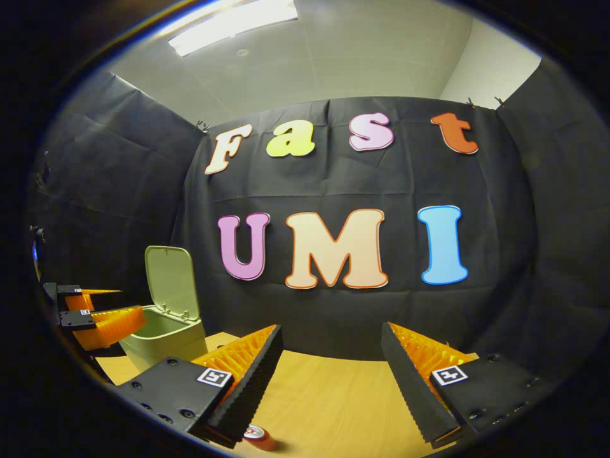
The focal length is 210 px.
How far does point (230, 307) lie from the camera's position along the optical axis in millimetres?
808

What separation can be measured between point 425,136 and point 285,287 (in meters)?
0.908

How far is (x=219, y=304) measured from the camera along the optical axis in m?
0.833

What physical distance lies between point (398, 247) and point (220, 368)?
65.2 cm

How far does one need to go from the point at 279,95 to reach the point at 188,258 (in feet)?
7.776

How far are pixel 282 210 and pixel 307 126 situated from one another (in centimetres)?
47.6

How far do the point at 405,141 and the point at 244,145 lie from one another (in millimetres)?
793

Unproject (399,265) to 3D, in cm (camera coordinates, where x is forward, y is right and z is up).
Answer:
(60.8, 31.1, -13.9)

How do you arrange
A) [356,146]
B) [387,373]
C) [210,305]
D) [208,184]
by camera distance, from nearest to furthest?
[387,373] < [356,146] < [210,305] < [208,184]

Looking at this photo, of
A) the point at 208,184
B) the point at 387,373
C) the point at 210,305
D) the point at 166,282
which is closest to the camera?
the point at 166,282

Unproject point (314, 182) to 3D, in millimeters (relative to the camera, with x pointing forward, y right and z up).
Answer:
(784, 36, 211)

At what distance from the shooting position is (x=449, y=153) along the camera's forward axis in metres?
0.608

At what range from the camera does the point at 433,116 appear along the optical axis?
0.662 meters

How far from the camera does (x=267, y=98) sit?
194.9cm

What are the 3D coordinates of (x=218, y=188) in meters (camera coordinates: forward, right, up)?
(0.953, -0.450, 0.233)

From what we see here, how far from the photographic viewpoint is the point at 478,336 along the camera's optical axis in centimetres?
43.1

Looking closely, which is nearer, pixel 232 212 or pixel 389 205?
pixel 389 205

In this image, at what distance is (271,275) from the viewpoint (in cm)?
76.4

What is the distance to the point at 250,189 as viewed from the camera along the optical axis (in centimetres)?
87.7

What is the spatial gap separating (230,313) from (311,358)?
422 millimetres

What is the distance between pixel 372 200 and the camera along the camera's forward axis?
69.0 cm

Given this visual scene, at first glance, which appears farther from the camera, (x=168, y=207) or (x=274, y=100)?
(x=274, y=100)

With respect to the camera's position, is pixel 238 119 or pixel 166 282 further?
pixel 238 119
